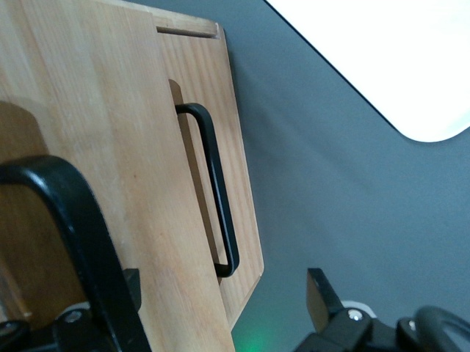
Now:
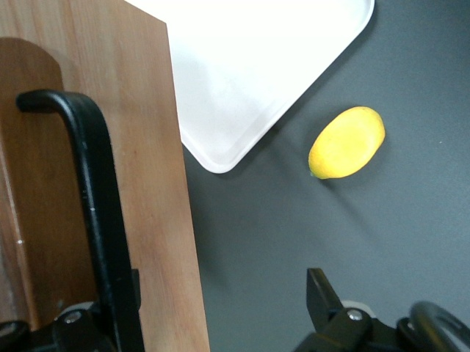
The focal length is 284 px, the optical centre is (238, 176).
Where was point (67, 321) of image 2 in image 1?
on the gripper
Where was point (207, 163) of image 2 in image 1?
[402, 129]
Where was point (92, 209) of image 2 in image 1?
moved
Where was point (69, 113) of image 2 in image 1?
moved
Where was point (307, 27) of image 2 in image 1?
out of view
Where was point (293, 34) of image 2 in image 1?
out of view
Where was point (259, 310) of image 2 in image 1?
[449, 303]
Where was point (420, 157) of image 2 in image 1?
out of view
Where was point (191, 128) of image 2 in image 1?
[377, 80]
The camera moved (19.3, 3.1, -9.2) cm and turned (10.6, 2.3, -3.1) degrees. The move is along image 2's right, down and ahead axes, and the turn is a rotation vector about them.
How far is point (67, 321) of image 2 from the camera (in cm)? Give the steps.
Match in image 1: it moves with the camera, so can't triangulate
Depth ≈ 9.4 cm
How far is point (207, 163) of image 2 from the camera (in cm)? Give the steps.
Match in image 1: (402, 129)
Lens distortion: small
With the camera's turn undone = (402, 129) rotated by (-10.6, -2.3, 3.1) degrees = (386, 191)
Parallax in x = 386 - 207 = 179 px
Pixels from centre = 386 - 238 = 148 px
Depth = (focal length × move right - pixels from centre × move ahead) / parallax = (284 × 19.3 - 148 × (-9.2)) / 179 = (5481.2 - (-1361.6)) / 179 = 6842.8 / 179 = 38.2 cm
